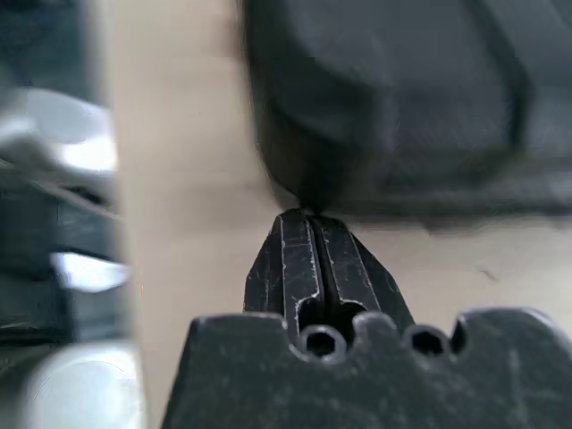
Prompt: What distance is the point at column 363, row 303 from the camera at? Tell me briefly.
Response: The point at column 363, row 303 sits 61 millimetres from the camera.

Prompt: What distance is the point at column 65, row 133 from the camera at? Tell me briefly.
Response: The point at column 65, row 133 sits 324 millimetres from the camera.

Prompt: What distance is the point at column 32, row 109 from the camera at? Tell me briefly.
Response: The point at column 32, row 109 sits 310 millimetres from the camera.

Prompt: What distance is the point at column 309, row 310 from the camera at? Tell me briefly.
Response: The point at column 309, row 310 sits 62 millimetres from the camera.

Prompt: What distance is the point at column 177, row 180 from the camera at? Tell me briefly.
Response: The point at column 177, row 180 sits 143 millimetres from the camera.

